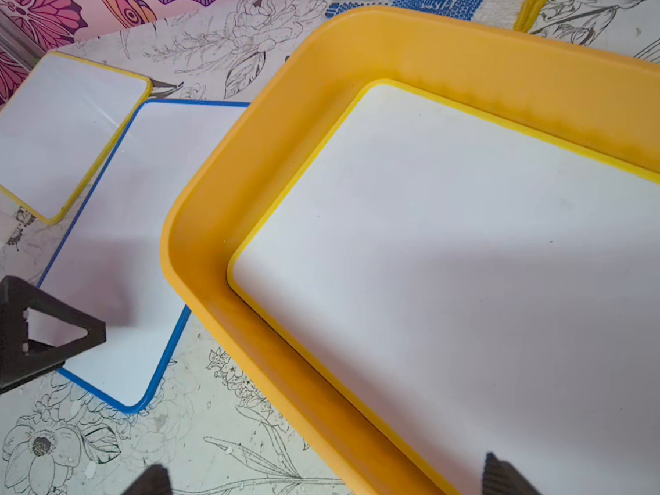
After spinning the image half a turn, is the yellow-rimmed whiteboard at column 531, row 298 on the left-hand side? Yes
If this photo were cropped to just its right half, would most of the yellow-rimmed whiteboard at column 531, row 298 survive the crop? Yes
